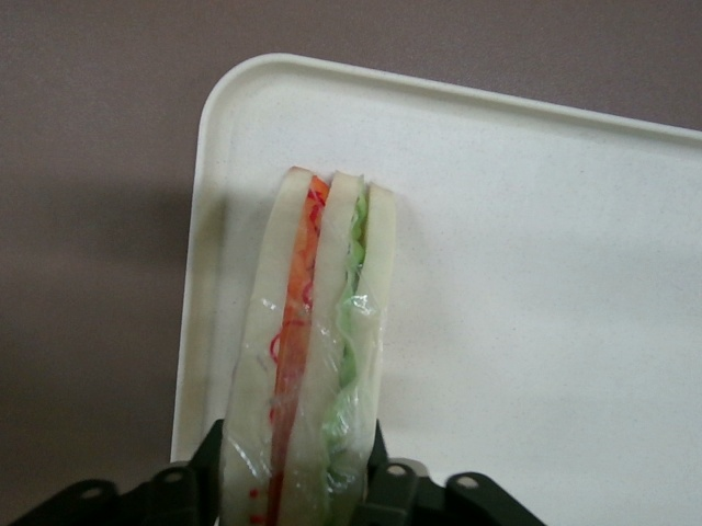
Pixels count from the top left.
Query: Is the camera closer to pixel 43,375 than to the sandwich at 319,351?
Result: no
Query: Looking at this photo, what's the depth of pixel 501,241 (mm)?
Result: 204 millimeters
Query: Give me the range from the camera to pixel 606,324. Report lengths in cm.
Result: 21.3 centimeters
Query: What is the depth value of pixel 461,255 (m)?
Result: 0.205 meters
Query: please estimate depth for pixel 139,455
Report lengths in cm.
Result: 22.0 centimeters
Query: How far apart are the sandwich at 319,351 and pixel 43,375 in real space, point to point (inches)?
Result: 6.6 inches
